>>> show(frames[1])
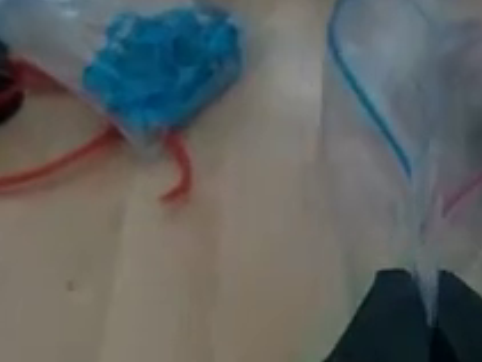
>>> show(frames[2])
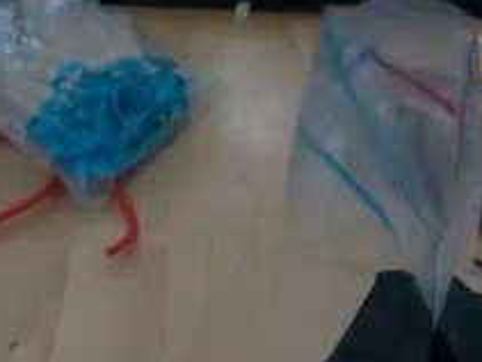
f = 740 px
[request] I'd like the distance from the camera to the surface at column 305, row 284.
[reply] 34.1 centimeters
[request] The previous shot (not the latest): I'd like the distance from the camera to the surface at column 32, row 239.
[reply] 33.7 centimeters
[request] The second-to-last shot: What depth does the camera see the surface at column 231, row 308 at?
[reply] 30.1 centimeters
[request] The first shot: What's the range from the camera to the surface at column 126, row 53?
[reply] 40.0 centimeters
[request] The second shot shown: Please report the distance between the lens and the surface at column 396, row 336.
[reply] 8.2 centimeters
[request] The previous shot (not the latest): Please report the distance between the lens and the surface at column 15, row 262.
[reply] 32.5 centimeters
